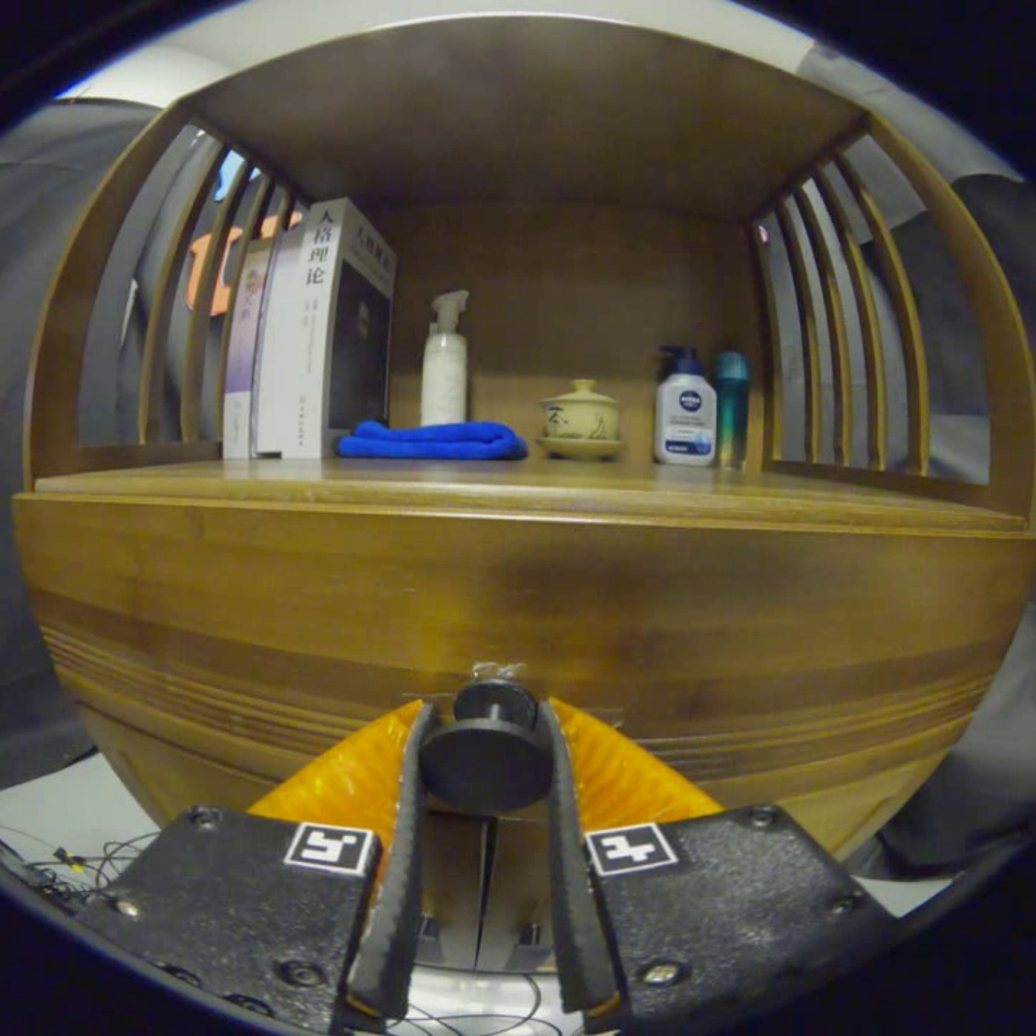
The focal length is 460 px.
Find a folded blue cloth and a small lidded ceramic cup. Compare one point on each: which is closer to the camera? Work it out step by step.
Folded blue cloth: at (430, 441), depth: about 34.1 cm
Small lidded ceramic cup: at (580, 417), depth: about 39.0 cm
Compare the depths: 34.1 < 39.0
Closer: folded blue cloth
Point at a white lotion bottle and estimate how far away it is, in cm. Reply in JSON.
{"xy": [685, 406], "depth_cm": 41.4}
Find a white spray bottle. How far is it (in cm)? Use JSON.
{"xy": [442, 360], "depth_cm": 42.3}
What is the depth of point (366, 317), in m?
0.389
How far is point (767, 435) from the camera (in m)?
0.435
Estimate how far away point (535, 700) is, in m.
0.140
